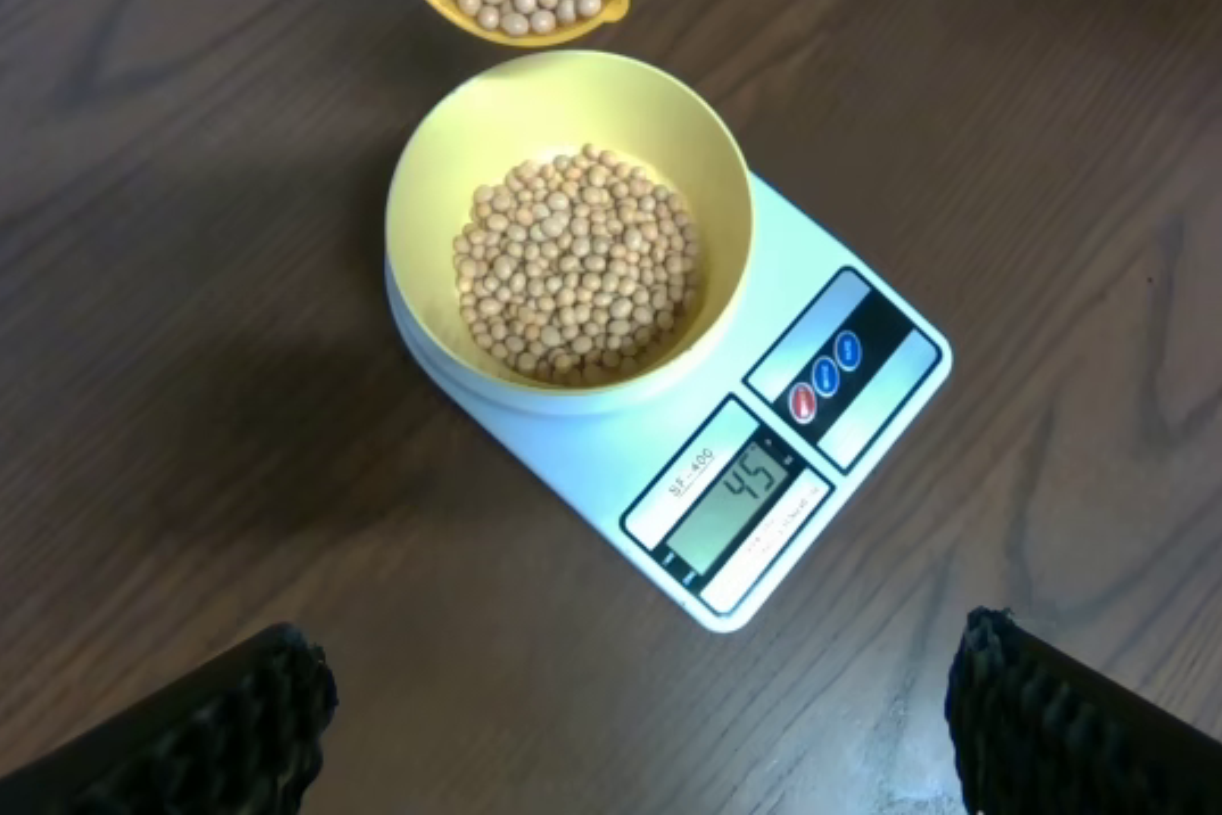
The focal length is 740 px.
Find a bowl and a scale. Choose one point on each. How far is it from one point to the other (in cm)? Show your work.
Bowl: pixel (554, 101), depth ≈ 27.0 cm
Scale: pixel (711, 474), depth ≈ 28.5 cm
Gap in the image plane ≈ 15.0 cm
Depth gap = 28.5 − 27.0 = 1.5 cm
Straight-line distance = √(gap in the image plane² + depth gap²) = √(15.0² + 1.5²) = 15.1 cm
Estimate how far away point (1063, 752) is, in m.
0.074
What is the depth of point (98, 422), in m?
0.302
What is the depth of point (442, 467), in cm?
30.2
